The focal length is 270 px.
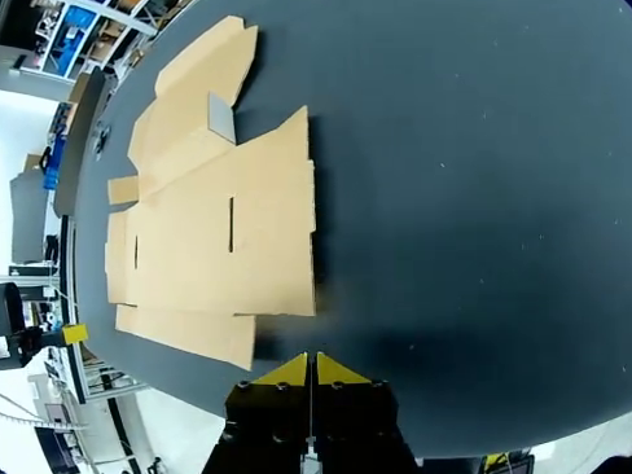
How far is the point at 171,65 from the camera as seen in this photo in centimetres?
31.4

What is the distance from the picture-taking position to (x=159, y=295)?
258 millimetres

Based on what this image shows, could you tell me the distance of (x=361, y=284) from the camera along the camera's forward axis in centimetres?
15.3

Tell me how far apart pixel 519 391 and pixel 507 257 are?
7.5cm

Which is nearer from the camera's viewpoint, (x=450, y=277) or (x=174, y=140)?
(x=450, y=277)

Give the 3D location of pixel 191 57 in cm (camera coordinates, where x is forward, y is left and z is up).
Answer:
(29.5, 17.3, 25.8)

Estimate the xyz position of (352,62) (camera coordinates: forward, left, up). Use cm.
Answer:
(17.3, -2.7, 13.1)

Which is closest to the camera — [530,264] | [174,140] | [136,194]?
[530,264]

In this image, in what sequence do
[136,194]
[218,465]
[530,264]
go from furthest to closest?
[136,194], [530,264], [218,465]

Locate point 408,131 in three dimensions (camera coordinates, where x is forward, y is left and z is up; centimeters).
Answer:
(14.9, -5.5, 6.4)

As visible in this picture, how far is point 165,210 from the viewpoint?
26.9 centimetres

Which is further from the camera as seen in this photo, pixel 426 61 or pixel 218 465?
pixel 426 61

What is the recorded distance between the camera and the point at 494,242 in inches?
4.70

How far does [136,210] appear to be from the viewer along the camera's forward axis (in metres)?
0.31

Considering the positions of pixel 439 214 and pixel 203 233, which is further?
pixel 203 233

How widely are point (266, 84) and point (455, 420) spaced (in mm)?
286

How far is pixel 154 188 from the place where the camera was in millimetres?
289

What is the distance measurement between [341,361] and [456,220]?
10.6 centimetres

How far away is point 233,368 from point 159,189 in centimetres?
22.0

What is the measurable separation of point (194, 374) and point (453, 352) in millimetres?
227

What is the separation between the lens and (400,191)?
148 mm

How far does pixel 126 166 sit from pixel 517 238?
50.5 cm

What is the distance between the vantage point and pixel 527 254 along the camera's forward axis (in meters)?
0.11
